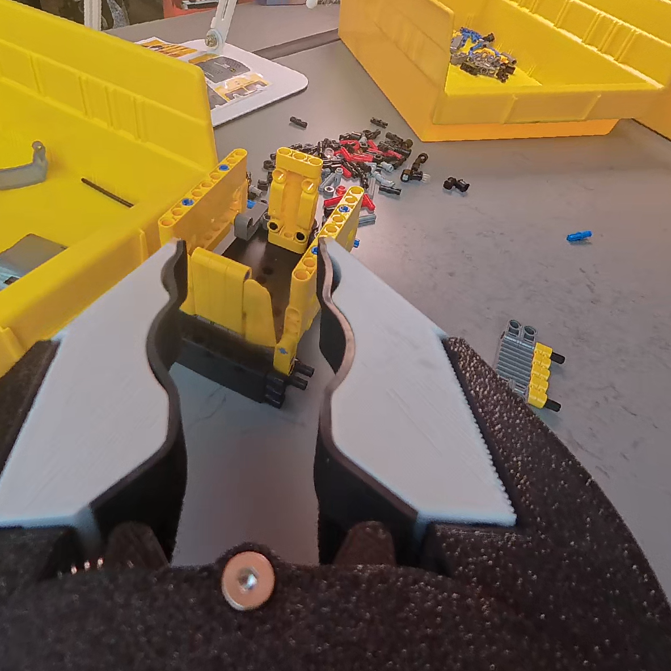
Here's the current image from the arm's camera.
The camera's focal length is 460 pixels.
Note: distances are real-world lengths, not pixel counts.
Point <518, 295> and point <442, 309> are 5 centimetres apart.
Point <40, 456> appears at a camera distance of 7 centimetres.
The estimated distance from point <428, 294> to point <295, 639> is 25 centimetres.
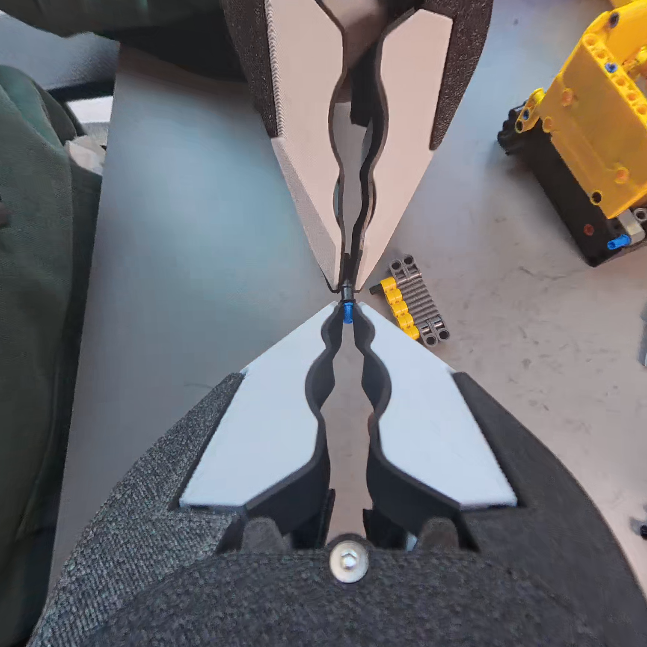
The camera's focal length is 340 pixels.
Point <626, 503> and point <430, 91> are 22 centimetres apart.
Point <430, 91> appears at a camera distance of 13 centimetres.
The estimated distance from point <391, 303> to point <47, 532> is 22 centimetres.
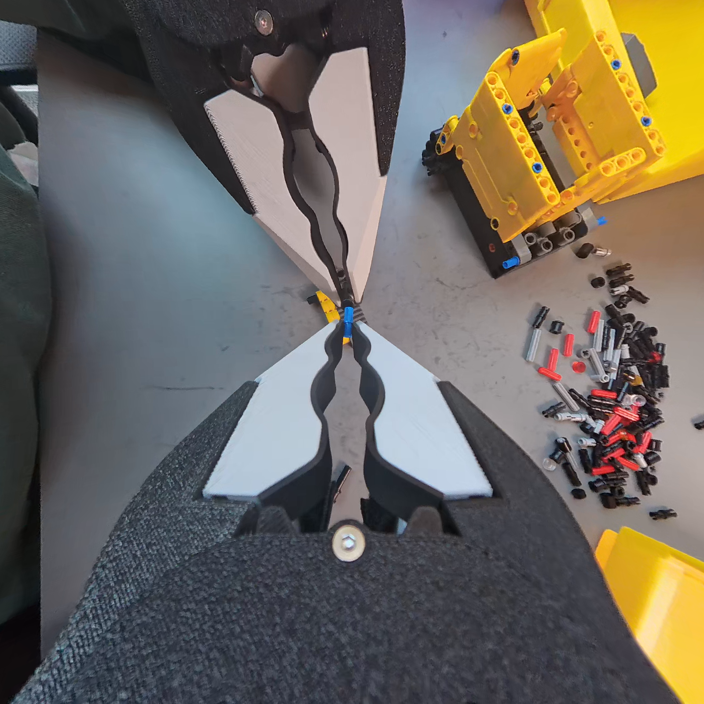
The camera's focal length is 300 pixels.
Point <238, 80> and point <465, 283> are 17 centimetres apart.
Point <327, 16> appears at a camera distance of 10 centimetres.
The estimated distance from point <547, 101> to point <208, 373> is 27 centimetres.
